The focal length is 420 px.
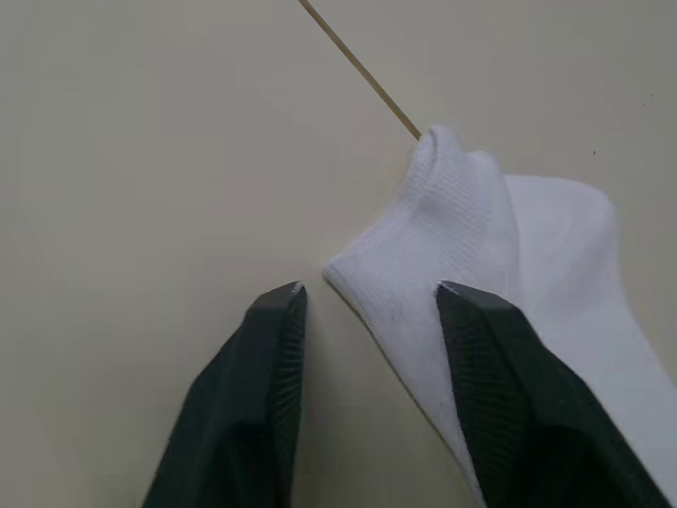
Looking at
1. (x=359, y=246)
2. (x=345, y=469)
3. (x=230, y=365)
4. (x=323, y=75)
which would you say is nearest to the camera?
(x=230, y=365)

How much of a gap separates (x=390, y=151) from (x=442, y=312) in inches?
2.33

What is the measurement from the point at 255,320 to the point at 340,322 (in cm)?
3.3

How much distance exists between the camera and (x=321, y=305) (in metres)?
0.10

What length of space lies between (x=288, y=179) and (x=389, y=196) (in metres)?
0.03

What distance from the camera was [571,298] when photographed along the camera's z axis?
0.373 feet

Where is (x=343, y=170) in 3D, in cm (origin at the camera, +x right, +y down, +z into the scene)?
(0.1, -2.4, 12.2)

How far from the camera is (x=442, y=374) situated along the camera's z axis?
0.310 ft

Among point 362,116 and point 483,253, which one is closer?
point 483,253

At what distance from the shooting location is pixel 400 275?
107 millimetres

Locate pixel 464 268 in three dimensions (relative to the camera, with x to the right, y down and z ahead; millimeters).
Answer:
(32, 4, 106)

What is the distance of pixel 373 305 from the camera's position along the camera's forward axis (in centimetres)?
10.2

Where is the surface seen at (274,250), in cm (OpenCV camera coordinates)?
(-1.7, 0.0, 10.6)

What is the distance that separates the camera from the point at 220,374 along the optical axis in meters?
0.07

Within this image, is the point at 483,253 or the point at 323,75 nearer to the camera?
the point at 483,253

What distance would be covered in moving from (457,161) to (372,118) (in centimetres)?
3.3

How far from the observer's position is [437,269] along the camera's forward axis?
108 millimetres

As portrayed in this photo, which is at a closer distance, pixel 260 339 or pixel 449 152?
pixel 260 339

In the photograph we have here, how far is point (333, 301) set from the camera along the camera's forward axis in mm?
103

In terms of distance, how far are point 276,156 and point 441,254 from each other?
5.4 centimetres

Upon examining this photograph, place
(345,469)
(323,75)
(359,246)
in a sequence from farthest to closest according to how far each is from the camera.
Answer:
(323,75) > (359,246) > (345,469)

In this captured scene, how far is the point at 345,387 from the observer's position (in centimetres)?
9.4

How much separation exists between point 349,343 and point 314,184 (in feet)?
0.15
